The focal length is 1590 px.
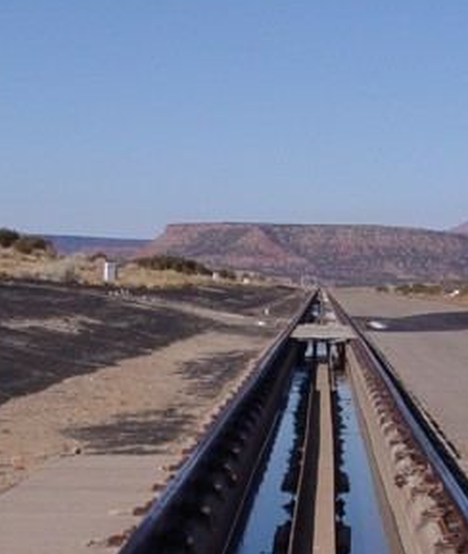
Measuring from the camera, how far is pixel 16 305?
118 feet

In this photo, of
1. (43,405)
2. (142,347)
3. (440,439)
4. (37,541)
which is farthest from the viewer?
(142,347)

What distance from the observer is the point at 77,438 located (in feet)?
52.0

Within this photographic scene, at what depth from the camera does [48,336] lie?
29880 millimetres

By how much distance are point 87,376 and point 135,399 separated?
3.71 meters

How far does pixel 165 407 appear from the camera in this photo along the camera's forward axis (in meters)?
19.6

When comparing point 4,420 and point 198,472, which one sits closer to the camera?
point 198,472

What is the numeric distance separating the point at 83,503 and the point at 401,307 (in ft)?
201

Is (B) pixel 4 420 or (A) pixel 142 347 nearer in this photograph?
(B) pixel 4 420

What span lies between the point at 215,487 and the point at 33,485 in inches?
52.8

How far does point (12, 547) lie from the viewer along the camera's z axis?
9.08 m

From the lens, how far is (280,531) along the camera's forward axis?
11.9 m

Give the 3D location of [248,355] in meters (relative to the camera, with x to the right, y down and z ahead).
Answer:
(0.29, 1.59, 31.96)

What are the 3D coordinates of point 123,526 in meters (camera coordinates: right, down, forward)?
(-0.68, 1.55, 9.84)

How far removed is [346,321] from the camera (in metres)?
49.9

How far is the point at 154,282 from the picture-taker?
78.6 m

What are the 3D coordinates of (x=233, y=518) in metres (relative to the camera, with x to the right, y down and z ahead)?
(-0.01, 1.91, 12.50)

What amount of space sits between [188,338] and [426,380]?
12865mm

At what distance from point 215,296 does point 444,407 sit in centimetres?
5148

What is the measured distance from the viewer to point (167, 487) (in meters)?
10.5

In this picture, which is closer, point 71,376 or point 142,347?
point 71,376

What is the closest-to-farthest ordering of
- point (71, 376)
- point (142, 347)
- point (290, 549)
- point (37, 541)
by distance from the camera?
point (37, 541) < point (290, 549) < point (71, 376) < point (142, 347)

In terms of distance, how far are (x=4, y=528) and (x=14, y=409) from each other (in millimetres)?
8947
